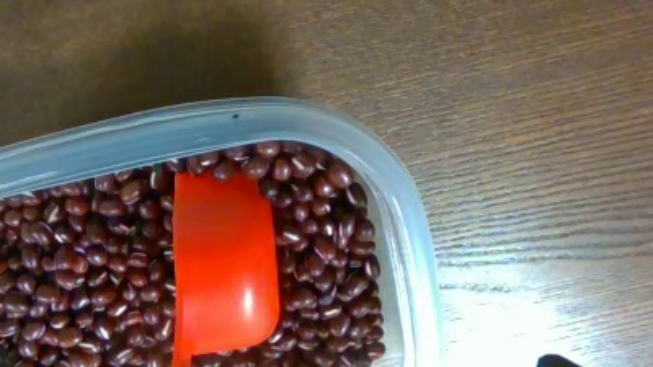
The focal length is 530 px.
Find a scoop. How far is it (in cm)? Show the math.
Position in the image: (226, 271)
Endpoints: (175, 325), (273, 330)
Apparent size = sqrt((273 - 175)^2 + (330 - 325)^2) = 98 px
Actual size: about 2.8 cm
Distance from the camera = focal length * actual size / apparent size = 530 * 2.8 / 98 = 15.1 cm
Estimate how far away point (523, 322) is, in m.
0.230
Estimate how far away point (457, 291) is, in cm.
22.5
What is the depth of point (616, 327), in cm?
23.3
